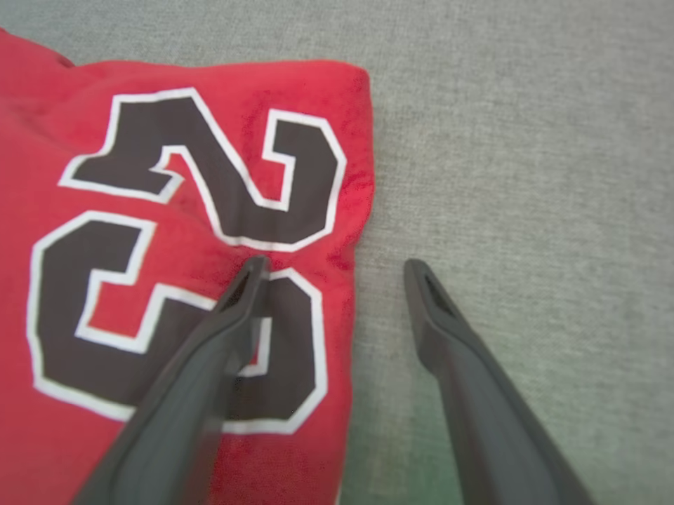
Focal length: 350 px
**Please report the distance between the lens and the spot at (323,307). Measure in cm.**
9.6

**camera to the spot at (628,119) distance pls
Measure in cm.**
11.5

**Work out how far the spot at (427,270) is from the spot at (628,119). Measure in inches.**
3.7

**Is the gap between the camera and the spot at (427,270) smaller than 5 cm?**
No

